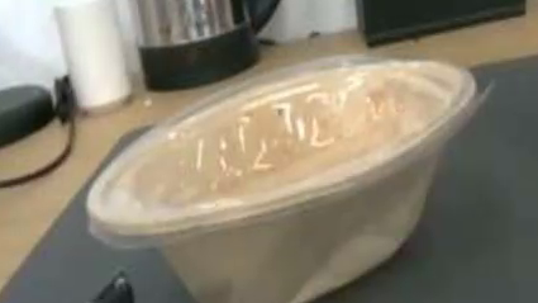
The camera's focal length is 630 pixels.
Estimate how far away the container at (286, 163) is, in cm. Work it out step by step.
Physical size: about 12.7 cm
Endpoints: (247, 83), (346, 282)
Size in the image = sqrt((346 - 247)^2 + (282 - 83)^2) = 222 px
Distance from the camera = focal length * physical size / size in the image = 630 * 12.7 / 222 = 36.0 cm
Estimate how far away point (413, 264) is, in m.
0.35
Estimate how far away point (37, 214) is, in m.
0.50
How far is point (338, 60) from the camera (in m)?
0.40
